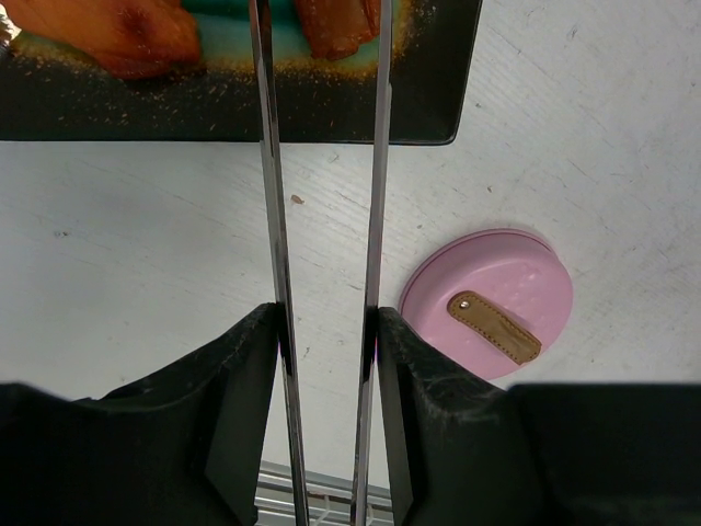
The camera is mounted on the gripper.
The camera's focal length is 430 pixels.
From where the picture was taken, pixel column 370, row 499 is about 16.0 inches away.
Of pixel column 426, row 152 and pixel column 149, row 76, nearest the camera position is pixel column 149, row 76.
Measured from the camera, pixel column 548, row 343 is 11.0 inches away.
